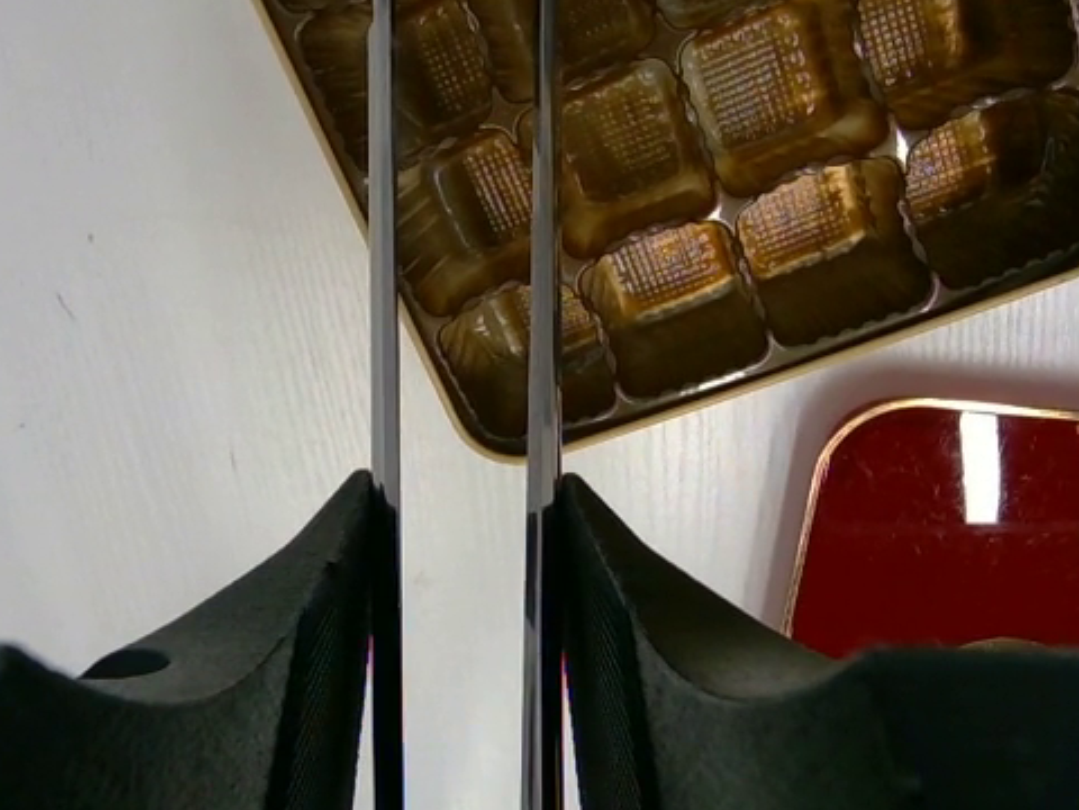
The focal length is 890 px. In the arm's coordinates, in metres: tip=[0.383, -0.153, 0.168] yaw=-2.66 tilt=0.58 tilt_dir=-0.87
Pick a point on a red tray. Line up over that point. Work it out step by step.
Red tray: pixel (956, 511)
Spot straight below the gripper: (527, 324)
Gap right in the picture ≈ 0.144 m
Gap up in the picture ≈ -0.066 m
Picture right, in the arm's axes = (cos(yaw), sin(yaw)) = (cos(-2.66), sin(-2.66)) = (-0.886, -0.463)
Picture up, in the arm's axes = (-sin(yaw), cos(yaw)) = (0.463, -0.886)
Move = gap right × picture right + gap up × picture up = 0.144 × (-0.886, -0.463) + (-0.066) × (0.463, -0.886) = (-0.158, -0.008) m
New position = tip + move = (0.383, -0.153) + (-0.158, -0.008) = (0.225, -0.161) m
Distance to move = √((-0.158)² + (-0.008)²) = 0.158 m
Lined up already (within 0.02 m)? 0.158 ≥ 0.02, so no
